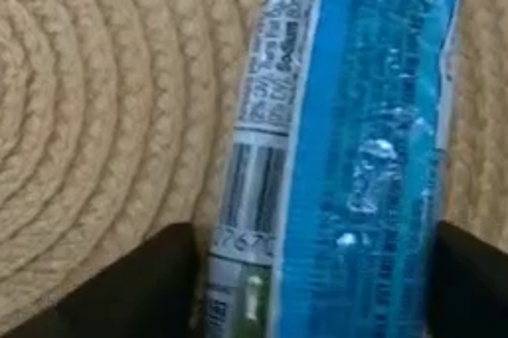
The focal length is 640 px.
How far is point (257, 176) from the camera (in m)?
0.09
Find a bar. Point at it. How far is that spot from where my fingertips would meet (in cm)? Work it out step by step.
Where the fingertips would meet: at (312, 254), depth ≈ 11.0 cm
Bar: at (378, 18), depth ≈ 9.0 cm
Forward = object depth - fingertip depth = 9.0 - 11.0 = -2.0 cm
Right of the fingertips ≈ 0.7 cm
Down from the fingertips ≈ -3.7 cm
Distance = √(forward² + right² + down²) = √((-2.0)² + 0.7² + (-3.7)²) = 4.3 cm
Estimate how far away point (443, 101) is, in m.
0.09
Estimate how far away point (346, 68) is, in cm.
8.9
